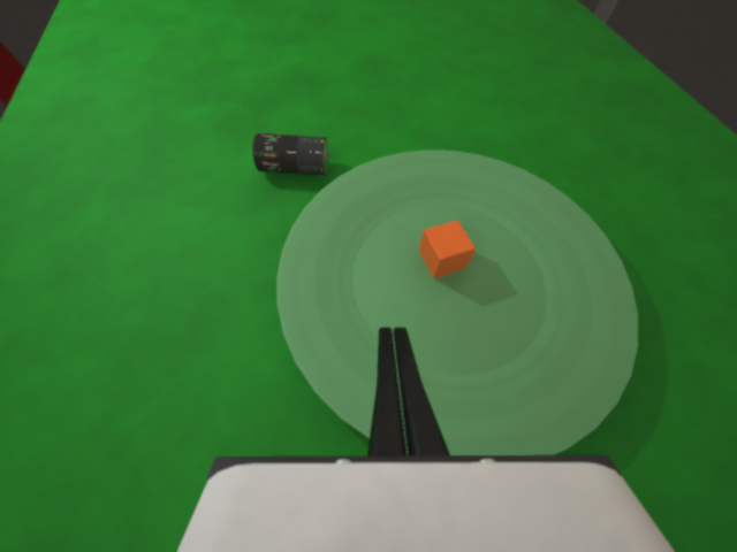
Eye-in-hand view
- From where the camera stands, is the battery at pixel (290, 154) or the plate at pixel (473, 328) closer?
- Closer: the plate
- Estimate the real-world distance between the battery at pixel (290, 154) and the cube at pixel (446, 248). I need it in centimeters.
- About 15.7 cm apart.
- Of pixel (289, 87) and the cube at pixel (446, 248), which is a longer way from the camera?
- Pixel (289, 87) is farther.
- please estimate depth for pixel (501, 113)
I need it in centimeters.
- It's about 35.2 cm away.
